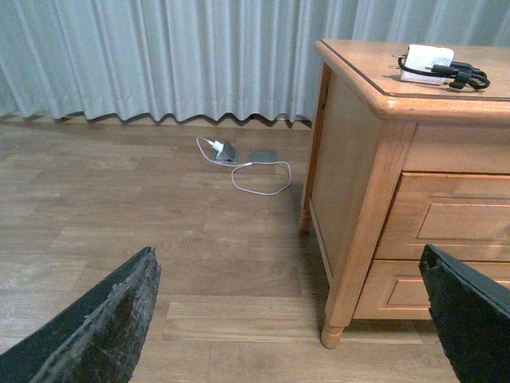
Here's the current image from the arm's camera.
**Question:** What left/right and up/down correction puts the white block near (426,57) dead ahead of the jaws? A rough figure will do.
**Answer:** About 19 cm to the right and 3 cm up.

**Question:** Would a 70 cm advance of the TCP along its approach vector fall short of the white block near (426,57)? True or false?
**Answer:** false

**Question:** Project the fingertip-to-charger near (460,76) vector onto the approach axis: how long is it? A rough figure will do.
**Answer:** 28 cm in the pointing direction.

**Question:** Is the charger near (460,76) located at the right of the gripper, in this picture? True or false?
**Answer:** true

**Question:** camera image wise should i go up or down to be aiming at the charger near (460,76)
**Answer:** The answer is up.

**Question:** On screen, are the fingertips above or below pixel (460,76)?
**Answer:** The fingertips appear below pixel (460,76) in the image.

